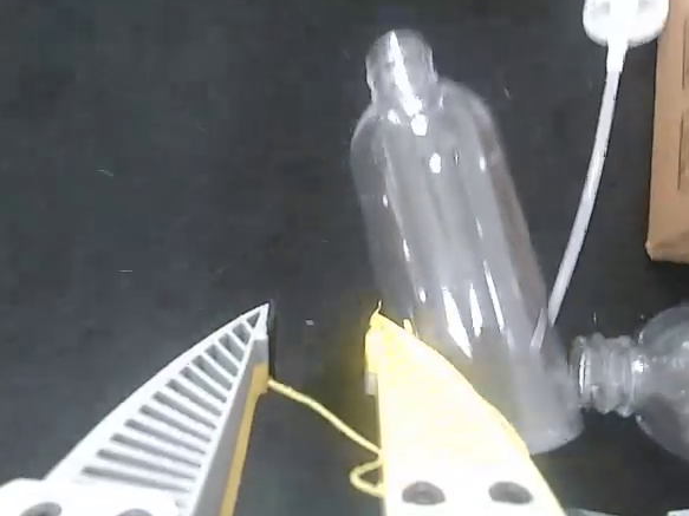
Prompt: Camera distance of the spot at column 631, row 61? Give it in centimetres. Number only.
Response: 17.8

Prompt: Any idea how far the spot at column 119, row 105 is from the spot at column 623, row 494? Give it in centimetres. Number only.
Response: 19.3

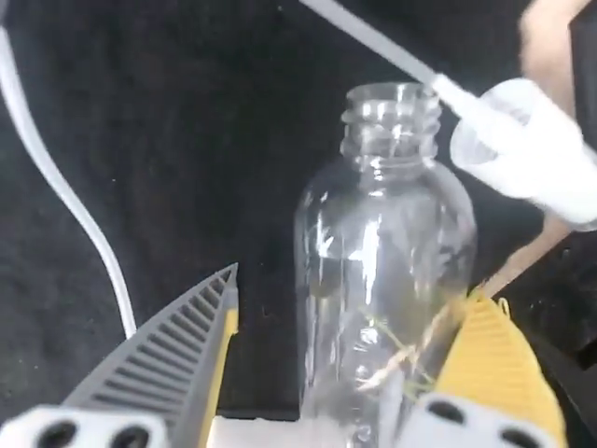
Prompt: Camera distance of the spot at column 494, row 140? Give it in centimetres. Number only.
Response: 11.5

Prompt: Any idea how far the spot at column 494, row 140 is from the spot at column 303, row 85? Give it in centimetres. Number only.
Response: 5.3

